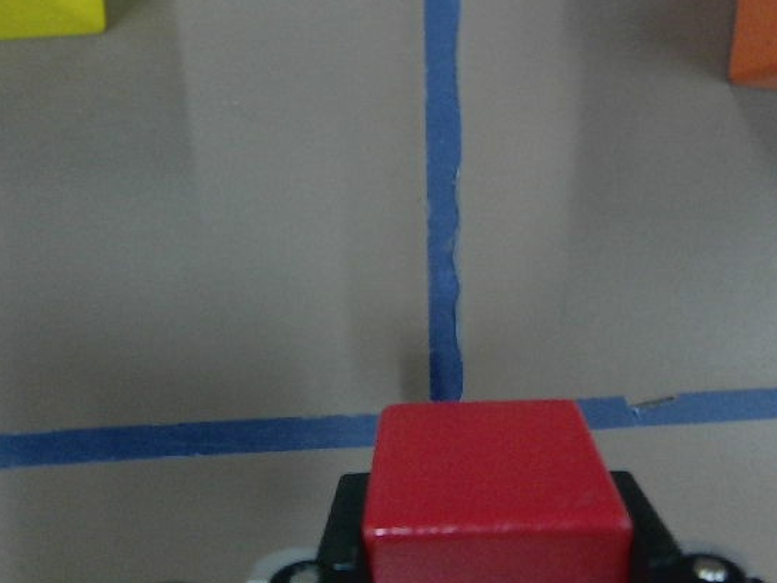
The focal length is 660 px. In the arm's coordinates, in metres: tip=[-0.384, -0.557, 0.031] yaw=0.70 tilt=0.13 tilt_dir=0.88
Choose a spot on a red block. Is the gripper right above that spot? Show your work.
Red block: pixel (496, 512)
Where the gripper would land: (483, 508)
Gap right in the picture ≈ -0.003 m
Gap up in the picture ≈ 0.013 m
Picture right, in the arm's axes = (cos(yaw), sin(yaw)) = (cos(0.70), sin(0.70)) = (0.765, 0.644)
Picture up, in the arm's axes = (-sin(yaw), cos(yaw)) = (-0.644, 0.765)
Move = gap right * picture right + gap up * picture up = -0.003 * (0.765, 0.644) + 0.013 * (-0.644, 0.765) = (-0.011, 0.008) m
New position = tip + move = (-0.384, -0.557) + (-0.011, 0.008) = (-0.395, -0.549) m
Length of the move = sqrt((-0.011)^2 + 0.008^2) = 0.014 m
Lined up (within 0.02 m)? 0.014 < 0.02, so yes
